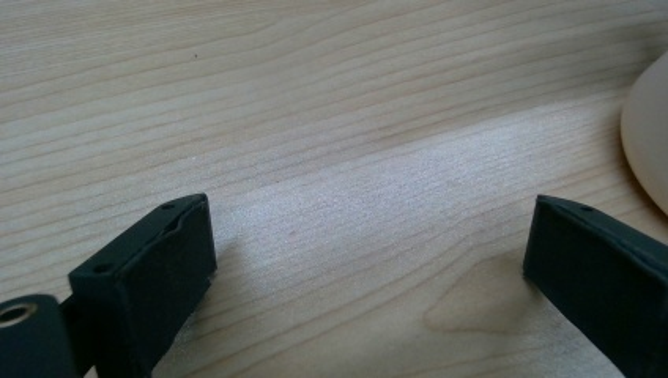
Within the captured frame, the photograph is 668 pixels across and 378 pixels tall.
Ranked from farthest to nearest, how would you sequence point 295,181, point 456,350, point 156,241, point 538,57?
point 538,57
point 295,181
point 456,350
point 156,241

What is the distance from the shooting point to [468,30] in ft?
0.473

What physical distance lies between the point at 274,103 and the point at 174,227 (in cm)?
6.9

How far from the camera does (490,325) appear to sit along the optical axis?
0.091 meters

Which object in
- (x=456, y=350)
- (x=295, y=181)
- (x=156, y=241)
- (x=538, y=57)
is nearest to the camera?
(x=156, y=241)

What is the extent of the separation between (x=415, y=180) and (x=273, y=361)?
67 millimetres

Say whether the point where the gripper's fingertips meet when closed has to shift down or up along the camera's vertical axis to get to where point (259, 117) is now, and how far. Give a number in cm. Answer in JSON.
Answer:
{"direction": "up", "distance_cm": 3.3}

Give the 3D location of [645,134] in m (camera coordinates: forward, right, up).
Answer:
(0.107, 0.098, 0.017)

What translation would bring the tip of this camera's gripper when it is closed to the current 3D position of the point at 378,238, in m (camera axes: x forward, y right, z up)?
(-0.011, 0.004, -0.007)

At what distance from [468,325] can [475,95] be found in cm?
8.2

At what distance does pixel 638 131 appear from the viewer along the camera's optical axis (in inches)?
4.27

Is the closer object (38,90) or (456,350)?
(456,350)

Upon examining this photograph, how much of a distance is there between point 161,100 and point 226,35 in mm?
40

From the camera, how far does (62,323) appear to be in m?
0.048

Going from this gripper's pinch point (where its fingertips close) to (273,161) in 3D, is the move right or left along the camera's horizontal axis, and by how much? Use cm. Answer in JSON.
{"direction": "left", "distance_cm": 3.0}

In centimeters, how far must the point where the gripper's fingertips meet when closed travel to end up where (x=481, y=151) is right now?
4.5

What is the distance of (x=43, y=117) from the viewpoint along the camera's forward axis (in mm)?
123

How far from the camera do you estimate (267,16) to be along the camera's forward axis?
0.148 m

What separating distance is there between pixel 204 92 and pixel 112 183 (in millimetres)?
45

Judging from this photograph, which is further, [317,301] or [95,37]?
[95,37]

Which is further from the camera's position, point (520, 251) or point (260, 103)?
point (260, 103)

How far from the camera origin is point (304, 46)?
140mm

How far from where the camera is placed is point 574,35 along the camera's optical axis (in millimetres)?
143

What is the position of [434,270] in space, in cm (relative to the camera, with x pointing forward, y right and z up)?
(9.8, 2.9, -2.3)

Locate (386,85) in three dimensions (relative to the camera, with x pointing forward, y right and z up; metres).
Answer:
(0.130, 0.020, 0.039)

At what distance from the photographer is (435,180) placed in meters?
0.111

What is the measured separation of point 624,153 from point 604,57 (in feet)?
0.155
